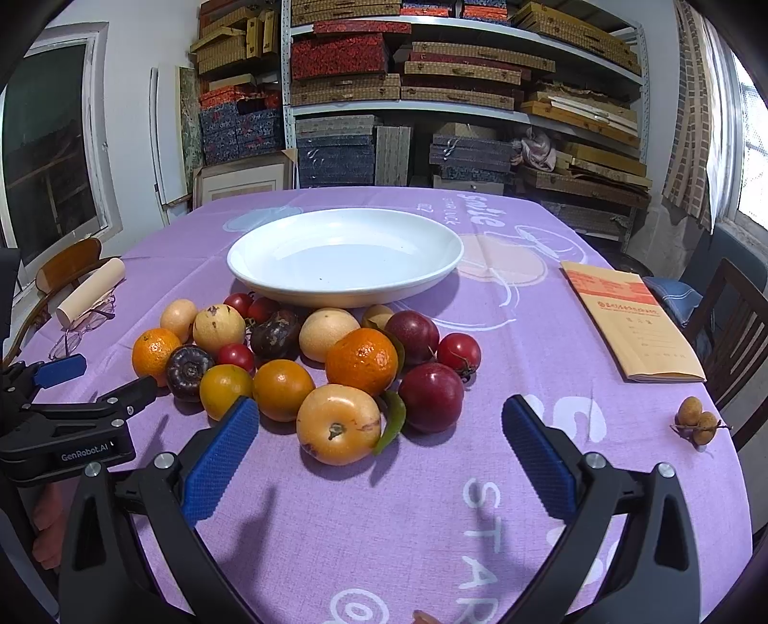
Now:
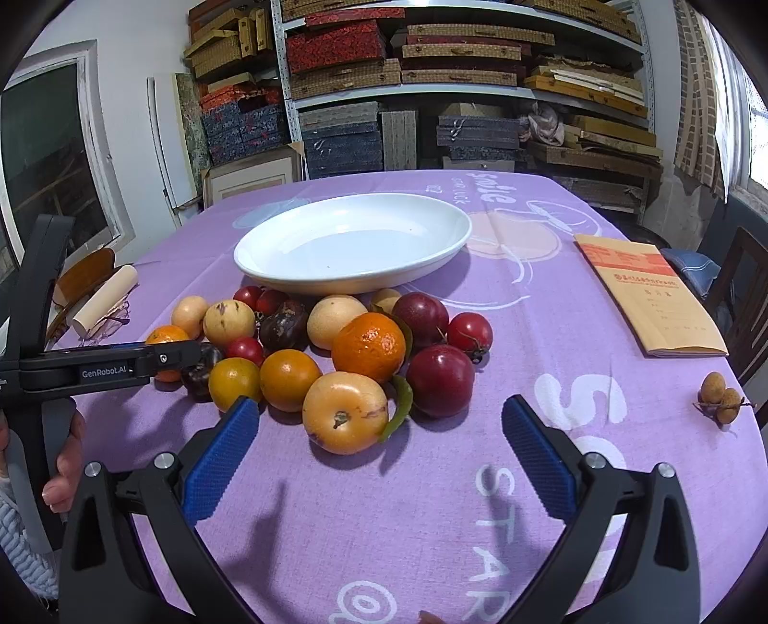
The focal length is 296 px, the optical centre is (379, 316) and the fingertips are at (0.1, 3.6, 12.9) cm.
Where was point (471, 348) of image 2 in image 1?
[460, 367]
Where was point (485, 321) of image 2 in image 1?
[474, 342]
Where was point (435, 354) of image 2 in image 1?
[428, 372]
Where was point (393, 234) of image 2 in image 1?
[385, 251]
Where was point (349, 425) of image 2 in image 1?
[344, 437]
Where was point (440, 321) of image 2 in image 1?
[431, 340]
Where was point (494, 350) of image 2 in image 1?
[481, 370]
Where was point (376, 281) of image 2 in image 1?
[369, 296]
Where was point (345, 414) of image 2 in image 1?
[341, 426]
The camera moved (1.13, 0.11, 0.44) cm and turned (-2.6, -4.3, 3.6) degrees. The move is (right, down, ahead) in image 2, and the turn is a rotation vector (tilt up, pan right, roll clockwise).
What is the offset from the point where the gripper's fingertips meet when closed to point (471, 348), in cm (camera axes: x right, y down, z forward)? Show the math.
In image 1: (460, 367)
Lens distortion: small
Without the rotation = (460, 367) rotated by (2.6, 4.3, -3.6) degrees = (487, 348)
Disparity in x = 487 − 471 = 16 px
Pixels from centre = 487 − 379 = 108 px
Depth = (focal length × move right − pixels from centre × move ahead) ÷ disparity = (296 × 1.13 − 108 × 0.44) ÷ 16 = (334.48 − 47.52) ÷ 16 = 286.96 ÷ 16 = 17.9 cm
Right of the camera ≈ 5.8 cm
Down from the camera ≈ 2.0 cm
From the fingertips = (right, down, depth) − fingertips = (5.8, 2.0, 17.9) − (0.1, 3.6, 12.9) = (5.7, -1.6, 5.0) cm
If I closed now, would that point be between the fingertips? no
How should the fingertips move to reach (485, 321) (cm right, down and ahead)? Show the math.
In image 1: (474, 342)
Lens distortion: small
Without the rotation = (474, 342) rotated by (2.6, 4.3, -3.6) degrees = (500, 322)
Disparity in x = 500 − 485 = 15 px
Pixels from centre = 500 − 379 = 121 px
Depth = (focal length × move right − pixels from centre × move ahead) ÷ disparity = (296 × 1.13 − 121 × 0.44) ÷ 15 = (334.48 − 53.24) ÷ 15 = 281.24 ÷ 15 = 18.7 cm
Right of the camera ≈ 7.0 cm
Down from the camera ≈ 0.3 cm
From the fingertips = (right, down, depth) − fingertips = (7.0, 0.3, 18.7) − (0.1, 3.6, 12.9) = (6.9, -3.3, 5.8) cm
If I closed now, would that point be between the fingertips? no
